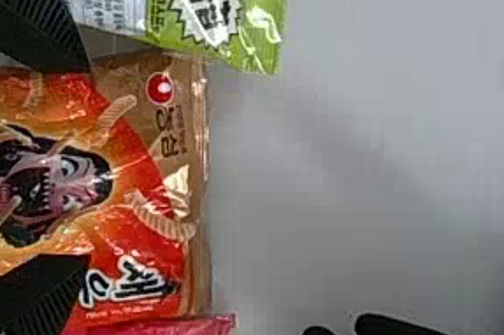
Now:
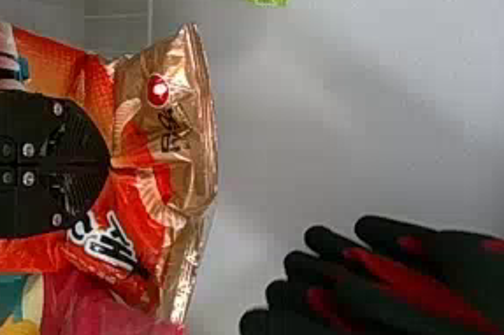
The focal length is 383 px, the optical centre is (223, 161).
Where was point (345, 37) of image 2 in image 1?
[334, 104]
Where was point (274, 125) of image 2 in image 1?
[257, 191]
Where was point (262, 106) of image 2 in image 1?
[242, 170]
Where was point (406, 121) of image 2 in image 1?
[400, 195]
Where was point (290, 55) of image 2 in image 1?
[274, 118]
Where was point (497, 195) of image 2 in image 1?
[493, 273]
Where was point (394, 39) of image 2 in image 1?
[387, 110]
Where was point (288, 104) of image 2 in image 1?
[272, 170]
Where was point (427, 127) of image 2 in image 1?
[422, 202]
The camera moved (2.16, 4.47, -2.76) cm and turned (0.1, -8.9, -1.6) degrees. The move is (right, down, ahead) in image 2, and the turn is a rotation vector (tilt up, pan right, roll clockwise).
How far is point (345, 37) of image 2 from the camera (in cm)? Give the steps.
Match in image 1: (334, 104)
Lens distortion: small
Corrected for the turn = (334, 104) rotated by (-0.1, 8.9, 1.6) degrees = (404, 105)
Disparity in y = 105 - 37 = 68 px
Pixels from centre = 105 - 161 = -56 px
Depth = (focal length * move down - pixels from centre * move ahead) / disparity = (383 * 4.47 - (-56) * (-2.76)) / 68 = (1712.01 - 154.56) / 68 = 1557.45 / 68 = 22.9 cm
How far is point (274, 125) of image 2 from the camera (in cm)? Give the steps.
Match in image 1: (257, 191)
Lens distortion: small
Corrected for the turn = (257, 191) rotated by (-0.1, 8.9, 1.6) degrees = (317, 194)
Disparity in y = 194 - 125 = 69 px
Pixels from centre = 194 - 161 = 33 px
Depth = (focal length * move down - pixels from centre * move ahead) / disparity = (383 * 4.47 - 33 * (-2.76)) / 69 = (1712.01 - (-91.08)) / 69 = 1803.09 / 69 = 26.1 cm
